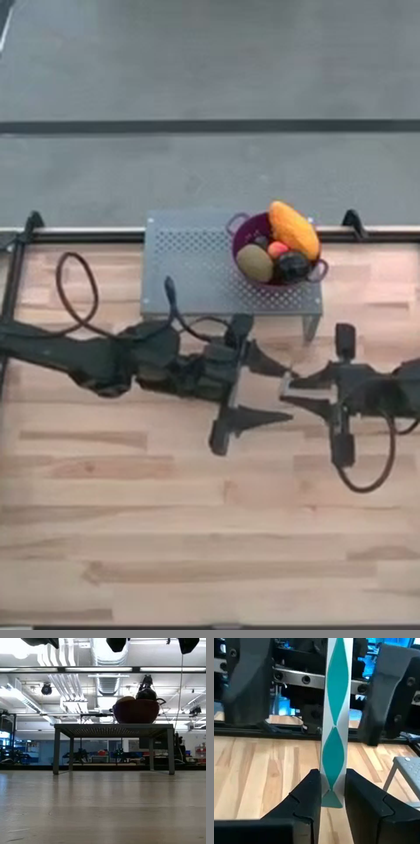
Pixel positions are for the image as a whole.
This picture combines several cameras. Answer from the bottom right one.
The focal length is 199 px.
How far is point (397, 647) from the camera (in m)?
0.12
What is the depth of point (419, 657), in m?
0.12
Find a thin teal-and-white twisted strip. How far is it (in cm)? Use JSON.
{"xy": [335, 729], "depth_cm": 9.0}
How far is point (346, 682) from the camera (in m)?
0.09
